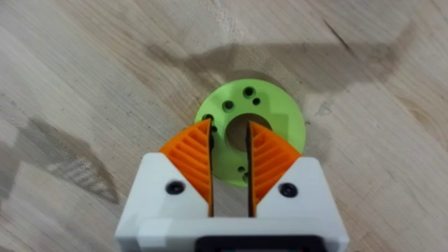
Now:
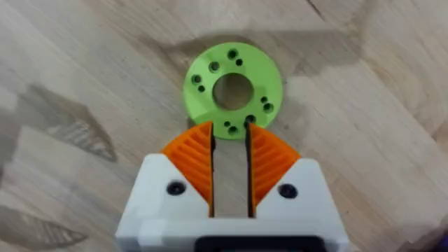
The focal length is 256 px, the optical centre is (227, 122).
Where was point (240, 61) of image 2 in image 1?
[257, 100]
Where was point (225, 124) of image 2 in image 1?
[239, 169]
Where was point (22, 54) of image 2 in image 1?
[25, 87]
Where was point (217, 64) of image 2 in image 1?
[231, 102]
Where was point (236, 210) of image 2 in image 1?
out of view
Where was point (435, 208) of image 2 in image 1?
out of view
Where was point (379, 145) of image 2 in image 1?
[417, 197]
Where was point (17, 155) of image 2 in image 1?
[15, 192]
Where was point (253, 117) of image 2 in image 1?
hidden
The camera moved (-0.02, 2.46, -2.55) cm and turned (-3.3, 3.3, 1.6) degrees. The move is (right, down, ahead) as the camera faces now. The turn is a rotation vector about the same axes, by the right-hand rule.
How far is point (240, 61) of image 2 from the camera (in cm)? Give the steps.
Same point in image 1: (257, 100)
Lens distortion: small
With the camera's turn undone = (257, 100) rotated by (3.3, -3.3, -1.6) degrees = (241, 85)
Shift in y = 85 - 61 = 24 px
Pixels from centre = 85 - 122 = -37 px
Depth = (focal length * move down - pixels from centre * move ahead) / shift = (256 * 2.46 - (-37) * (-2.55)) / 24 = (629.76 - 94.35) / 24 = 535.41 / 24 = 22.3 cm
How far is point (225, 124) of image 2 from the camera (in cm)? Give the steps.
Same point in image 1: (239, 169)
Lens distortion: small
With the camera's turn undone = (239, 169) rotated by (3.3, -3.3, -1.6) degrees = (225, 154)
Shift in y = 154 - 124 = 30 px
Pixels from centre = 154 - 122 = 32 px
Depth = (focal length * move down - pixels from centre * move ahead) / shift = (256 * 2.46 - 32 * (-2.55)) / 30 = (629.76 - (-81.6)) / 30 = 711.36 / 30 = 23.7 cm
